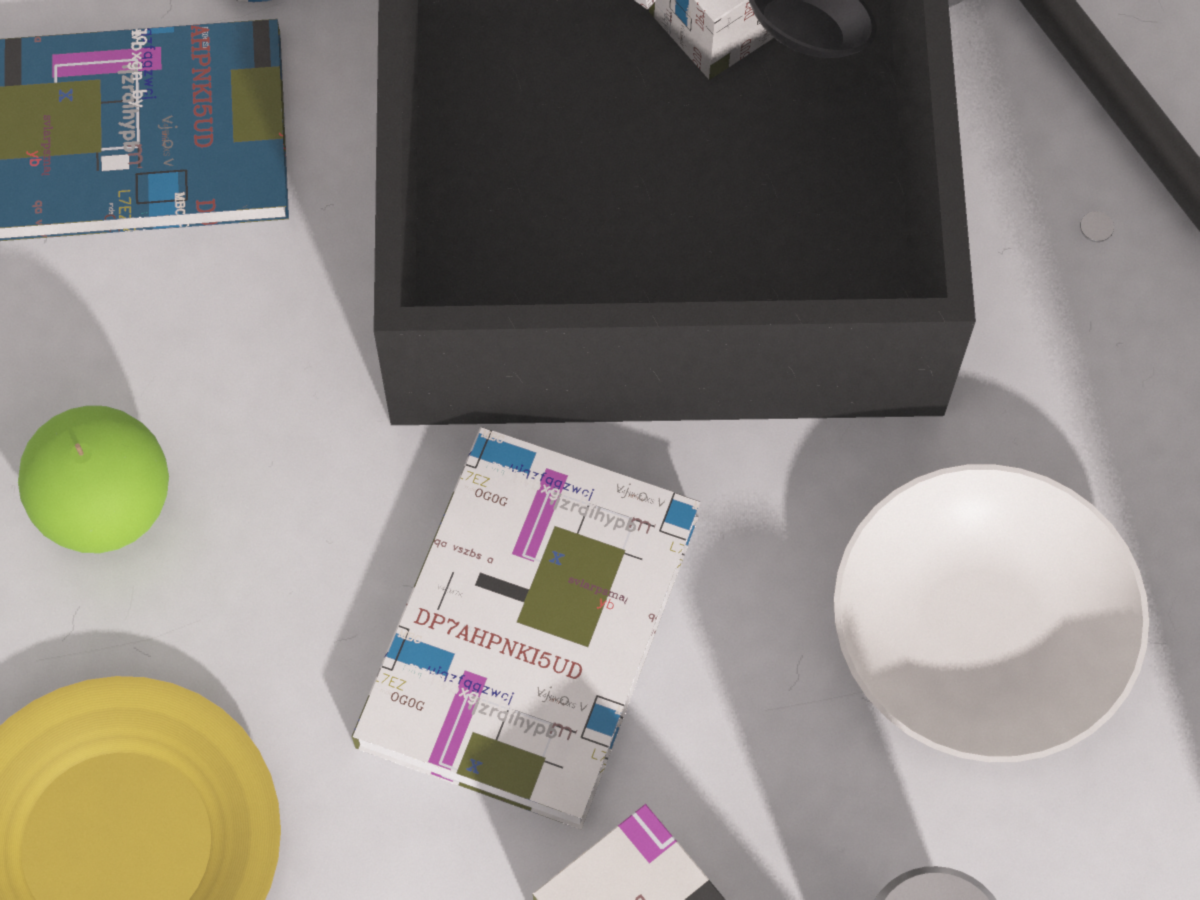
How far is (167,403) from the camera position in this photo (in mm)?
1367

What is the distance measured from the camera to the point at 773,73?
4.740 feet

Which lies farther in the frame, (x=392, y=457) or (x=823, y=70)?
(x=823, y=70)

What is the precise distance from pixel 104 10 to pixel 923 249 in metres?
0.498

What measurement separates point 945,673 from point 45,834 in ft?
1.532

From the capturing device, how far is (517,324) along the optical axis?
1.254 metres

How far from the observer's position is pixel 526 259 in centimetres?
139.8

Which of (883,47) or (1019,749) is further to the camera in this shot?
(883,47)

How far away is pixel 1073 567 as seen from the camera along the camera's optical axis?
132.0 centimetres

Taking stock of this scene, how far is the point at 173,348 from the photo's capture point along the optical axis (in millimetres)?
1380

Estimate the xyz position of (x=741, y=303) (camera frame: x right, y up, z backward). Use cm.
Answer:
(7.1, 7.3, -125.9)

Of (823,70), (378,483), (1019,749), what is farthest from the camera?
(823,70)

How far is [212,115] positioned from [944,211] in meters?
0.422

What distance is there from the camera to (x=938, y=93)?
130.6 centimetres

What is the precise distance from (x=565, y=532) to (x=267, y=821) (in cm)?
21.3

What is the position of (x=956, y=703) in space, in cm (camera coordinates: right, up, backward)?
(18.4, -13.1, -130.1)

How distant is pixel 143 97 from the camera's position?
1422 mm

